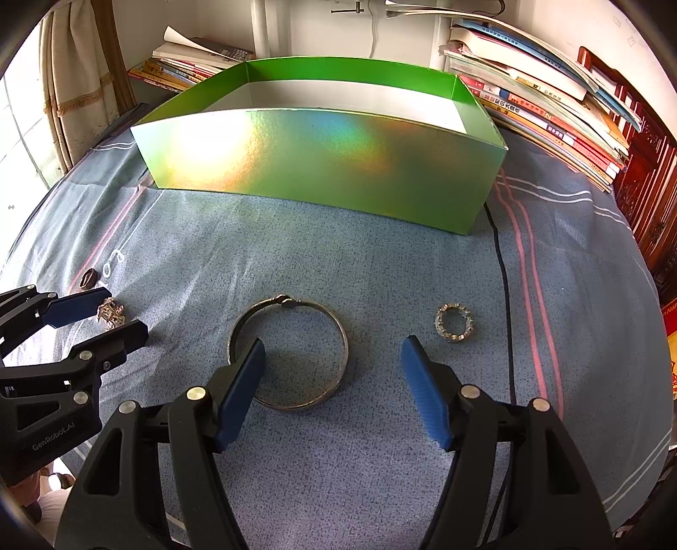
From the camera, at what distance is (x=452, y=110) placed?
0.750ft

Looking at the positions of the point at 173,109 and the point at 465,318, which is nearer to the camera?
the point at 465,318

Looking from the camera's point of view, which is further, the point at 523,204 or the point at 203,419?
the point at 523,204

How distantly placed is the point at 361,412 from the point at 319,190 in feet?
0.440

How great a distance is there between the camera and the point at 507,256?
152mm

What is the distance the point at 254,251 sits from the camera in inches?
6.21

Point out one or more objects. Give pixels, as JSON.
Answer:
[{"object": "silver bangle", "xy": [289, 352]}, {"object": "small crystal ring", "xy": [454, 323]}, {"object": "thin black cable", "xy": [506, 296]}]

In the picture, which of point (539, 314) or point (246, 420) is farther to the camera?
point (539, 314)

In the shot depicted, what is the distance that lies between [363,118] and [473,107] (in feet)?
0.404

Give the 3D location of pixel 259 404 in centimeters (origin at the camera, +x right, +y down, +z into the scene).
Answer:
(-3.5, 6.1, 10.8)

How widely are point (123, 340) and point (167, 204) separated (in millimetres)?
136

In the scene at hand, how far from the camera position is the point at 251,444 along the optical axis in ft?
0.318

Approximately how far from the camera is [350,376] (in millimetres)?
117

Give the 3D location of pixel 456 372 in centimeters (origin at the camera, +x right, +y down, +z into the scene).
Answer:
(6.1, 4.9, 11.5)

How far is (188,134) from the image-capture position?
0.468ft

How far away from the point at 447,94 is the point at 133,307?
368 millimetres

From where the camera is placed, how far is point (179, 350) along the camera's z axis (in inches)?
4.77

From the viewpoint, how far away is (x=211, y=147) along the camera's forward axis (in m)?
0.150
